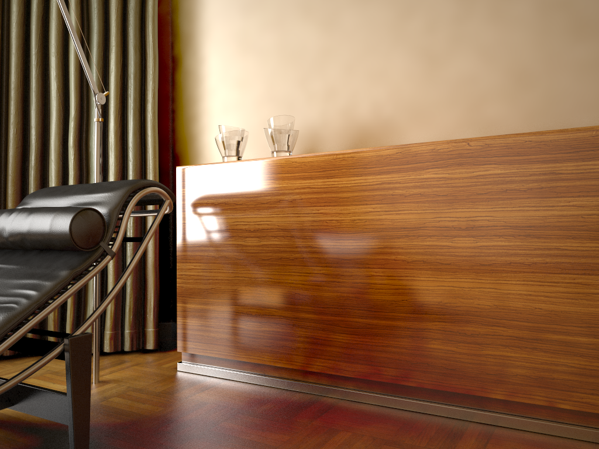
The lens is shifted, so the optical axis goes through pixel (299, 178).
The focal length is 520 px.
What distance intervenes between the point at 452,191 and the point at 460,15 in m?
0.87

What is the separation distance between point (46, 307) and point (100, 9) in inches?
72.0

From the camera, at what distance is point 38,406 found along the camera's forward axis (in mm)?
1515

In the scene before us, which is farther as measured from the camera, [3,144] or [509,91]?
[3,144]

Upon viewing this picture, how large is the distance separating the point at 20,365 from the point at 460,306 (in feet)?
6.64

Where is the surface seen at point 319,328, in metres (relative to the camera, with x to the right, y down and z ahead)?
(0.07, 0.55, 1.91)

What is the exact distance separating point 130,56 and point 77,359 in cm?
175

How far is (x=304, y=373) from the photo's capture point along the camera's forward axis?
1958 mm

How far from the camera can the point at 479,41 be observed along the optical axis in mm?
2100

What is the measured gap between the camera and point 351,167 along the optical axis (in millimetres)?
1876

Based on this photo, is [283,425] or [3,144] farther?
[3,144]

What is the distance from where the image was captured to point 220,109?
2772 mm

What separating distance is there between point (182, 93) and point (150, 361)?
1428 mm

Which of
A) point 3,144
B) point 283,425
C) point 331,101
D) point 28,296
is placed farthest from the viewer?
point 3,144

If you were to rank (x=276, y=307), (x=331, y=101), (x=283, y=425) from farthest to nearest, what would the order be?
(x=331, y=101)
(x=276, y=307)
(x=283, y=425)

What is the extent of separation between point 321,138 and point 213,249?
73cm

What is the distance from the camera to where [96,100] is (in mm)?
2191

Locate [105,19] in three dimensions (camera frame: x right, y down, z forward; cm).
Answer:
(-103, -85, 275)

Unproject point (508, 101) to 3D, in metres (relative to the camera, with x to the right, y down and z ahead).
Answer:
(0.82, -0.30, 2.03)

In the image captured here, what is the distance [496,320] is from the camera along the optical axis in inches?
62.8

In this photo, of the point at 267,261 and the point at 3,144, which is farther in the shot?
the point at 3,144

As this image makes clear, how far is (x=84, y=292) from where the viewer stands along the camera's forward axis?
8.60 ft

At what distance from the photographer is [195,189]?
2.25 metres
